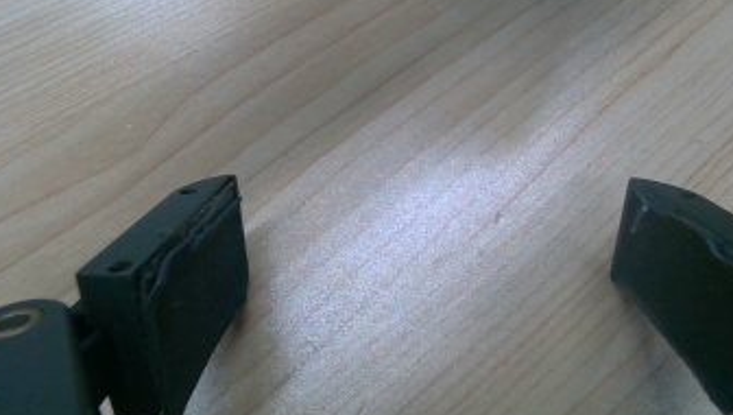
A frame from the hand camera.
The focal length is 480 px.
What's the z-distance of point x=620, y=162 from the camera, in inches? Number only. Answer: 4
the depth at point x=725, y=182, in inches? Number only. Answer: 4
Can you tell me which is farther away, point x=721, y=265 or point x=254, y=202? Answer: point x=254, y=202
What depth does the camera see point x=295, y=215 at, in inches? Number only. Answer: 4
depth of point x=509, y=123
Answer in inches. Number only. Answer: 5
From where this photo was taken, how far away is point x=330, y=114, in inches? Number only. Answer: 5
Point x=330, y=114 and point x=721, y=265: distance, in inches? Number only. Answer: 4
Give the 3D distance separating point x=620, y=162 and point x=254, y=202. Answer in inches. Number only. Answer: 3
